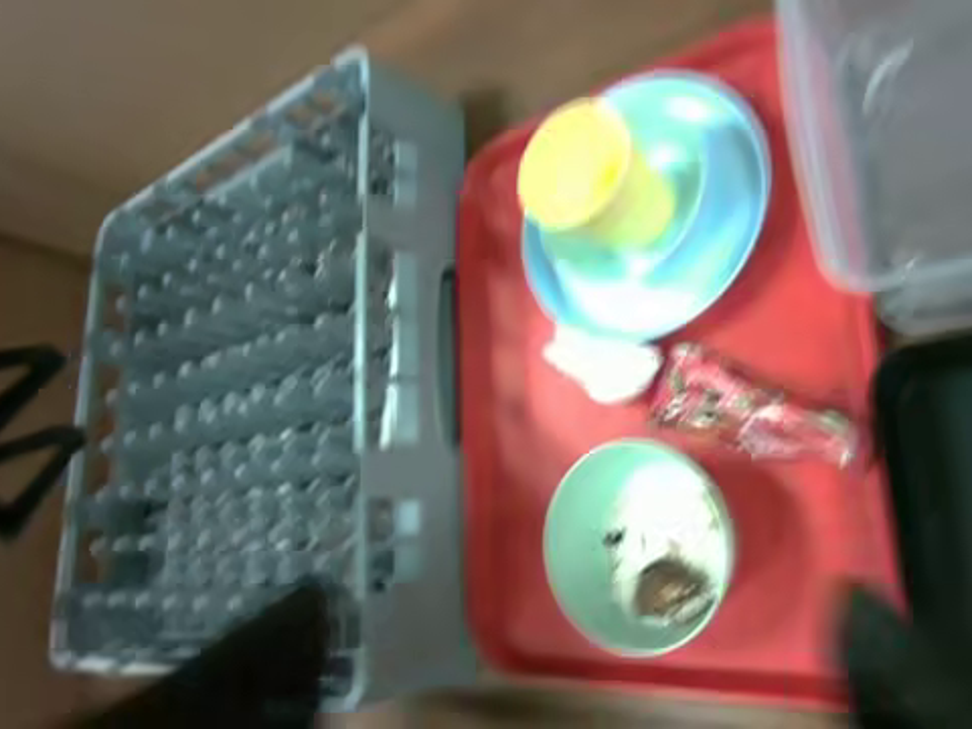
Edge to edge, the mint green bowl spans 11.6 cm.
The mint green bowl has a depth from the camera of 41.8 cm.
